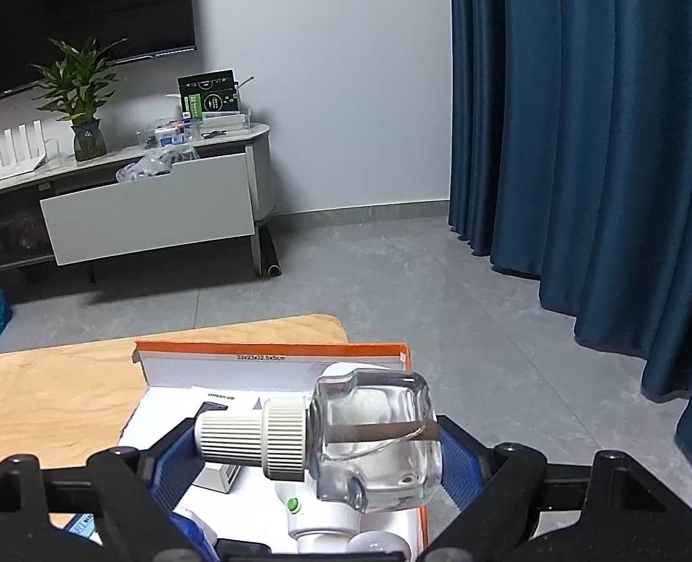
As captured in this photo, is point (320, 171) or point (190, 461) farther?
point (320, 171)

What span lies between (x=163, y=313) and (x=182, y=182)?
0.383 m

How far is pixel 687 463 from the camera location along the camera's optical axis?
27.23 inches

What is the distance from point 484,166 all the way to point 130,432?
1.352 meters

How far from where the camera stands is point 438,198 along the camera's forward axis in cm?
183.7

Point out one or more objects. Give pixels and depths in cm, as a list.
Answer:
- ribbed off-white screw cap (285, 439): 10.9 cm

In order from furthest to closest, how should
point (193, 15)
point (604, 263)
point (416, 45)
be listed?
point (416, 45)
point (193, 15)
point (604, 263)

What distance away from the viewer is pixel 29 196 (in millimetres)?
1198

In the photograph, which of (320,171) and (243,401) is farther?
(320,171)

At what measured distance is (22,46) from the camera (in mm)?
1176

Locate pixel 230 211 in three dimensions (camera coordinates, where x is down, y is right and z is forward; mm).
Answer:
(-191, -312, 1239)

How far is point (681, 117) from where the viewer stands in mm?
727

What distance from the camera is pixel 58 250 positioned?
1147 millimetres

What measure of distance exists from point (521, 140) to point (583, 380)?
2.264 ft

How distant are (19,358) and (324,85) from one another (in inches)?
55.42

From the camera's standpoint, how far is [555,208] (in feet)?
3.789

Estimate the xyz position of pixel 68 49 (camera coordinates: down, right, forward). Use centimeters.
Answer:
(-72.6, -81.9, 110.1)

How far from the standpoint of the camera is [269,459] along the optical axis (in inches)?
4.22
